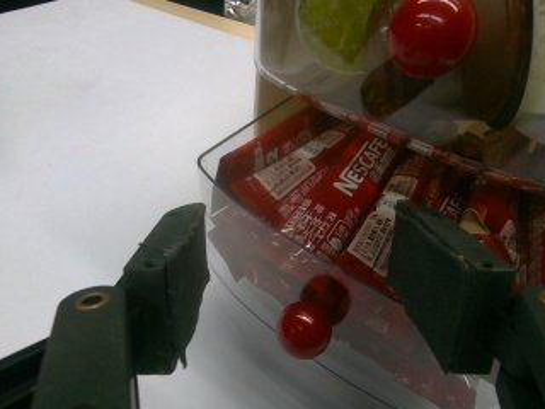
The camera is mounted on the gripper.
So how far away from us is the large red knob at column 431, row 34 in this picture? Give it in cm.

Seen from the camera, the large red knob at column 431, row 34 lies at a depth of 7.4 cm.

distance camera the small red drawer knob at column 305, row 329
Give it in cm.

The camera sees the small red drawer knob at column 305, row 329 at a depth of 10.0 cm.

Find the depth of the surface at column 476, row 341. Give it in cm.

The estimated depth of the surface at column 476, row 341 from the camera is 7.0 cm.

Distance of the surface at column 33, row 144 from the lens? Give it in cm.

From where the picture was taken, the surface at column 33, row 144 is about 26.0 cm away.

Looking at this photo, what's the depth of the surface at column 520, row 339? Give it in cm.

The surface at column 520, row 339 is at a depth of 6.2 cm.

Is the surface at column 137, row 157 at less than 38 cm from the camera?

yes

